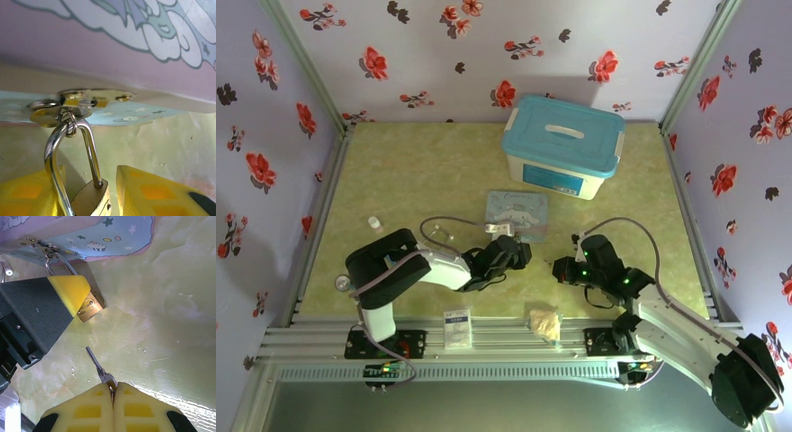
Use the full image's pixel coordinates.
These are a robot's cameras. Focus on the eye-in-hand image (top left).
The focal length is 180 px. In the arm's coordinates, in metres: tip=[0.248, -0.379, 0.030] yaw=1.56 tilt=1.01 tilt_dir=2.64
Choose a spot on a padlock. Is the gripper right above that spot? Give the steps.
Padlock: at (89, 202)
Going straight down, the gripper lands at: (75, 163)
Gap right in the picture ≈ -0.005 m, after correcting for the viewing angle (in raw pixels, the point is right of the landing spot)
Gap up in the picture ≈ -0.018 m
Picture right, in the arm's axes = (cos(yaw), sin(yaw)) = (cos(1.56), sin(1.56)) = (0.011, 1.000)
Picture up, in the arm's axes = (-sin(yaw), cos(yaw)) = (-1.000, 0.011)
Move = gap right × picture right + gap up × picture up = -0.005 × (0.011, 1.000) + (-0.018) × (-1.000, 0.011) = (0.018, -0.005) m
New position = tip + move = (0.248, -0.379) + (0.018, -0.005) = (0.266, -0.384) m
Distance to move = √(0.018² + (-0.005)²) = 0.019 m
Lined up (within 0.02 m)? 0.019 < 0.02, so yes
